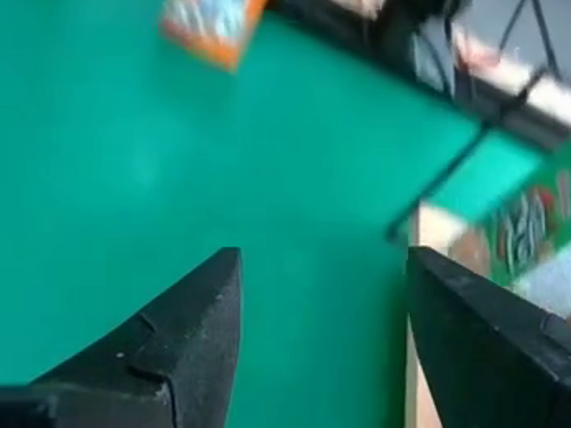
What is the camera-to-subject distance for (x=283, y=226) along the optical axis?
0.397 metres

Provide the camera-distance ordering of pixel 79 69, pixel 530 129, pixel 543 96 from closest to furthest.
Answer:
pixel 79 69 → pixel 530 129 → pixel 543 96

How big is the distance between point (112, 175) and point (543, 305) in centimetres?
27.7

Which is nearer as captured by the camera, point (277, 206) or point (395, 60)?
point (277, 206)

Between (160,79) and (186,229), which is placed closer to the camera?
(186,229)

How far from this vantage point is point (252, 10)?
0.433m

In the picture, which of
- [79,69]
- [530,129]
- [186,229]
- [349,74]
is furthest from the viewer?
[530,129]

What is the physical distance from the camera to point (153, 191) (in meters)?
0.367

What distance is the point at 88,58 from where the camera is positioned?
0.412m

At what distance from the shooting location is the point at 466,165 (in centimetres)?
53.8

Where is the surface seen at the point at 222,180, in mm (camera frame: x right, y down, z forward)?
(-46, -25, 398)

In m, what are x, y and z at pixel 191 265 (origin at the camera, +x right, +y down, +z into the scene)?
(-0.060, 0.033, 0.346)

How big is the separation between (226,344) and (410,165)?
0.439 meters

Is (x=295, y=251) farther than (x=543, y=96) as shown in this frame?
No

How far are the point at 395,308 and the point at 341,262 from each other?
0.051m

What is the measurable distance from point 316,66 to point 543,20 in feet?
10.241

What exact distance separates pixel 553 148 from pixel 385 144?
0.788 ft

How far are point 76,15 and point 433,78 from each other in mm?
363

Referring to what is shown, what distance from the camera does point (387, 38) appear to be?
56.1 cm

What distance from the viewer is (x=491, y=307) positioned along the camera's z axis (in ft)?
0.258

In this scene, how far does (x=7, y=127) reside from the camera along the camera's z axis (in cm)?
34.7

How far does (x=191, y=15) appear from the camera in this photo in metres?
0.444

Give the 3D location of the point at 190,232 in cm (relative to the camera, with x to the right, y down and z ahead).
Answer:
(-6.3, 1.2, 36.0)
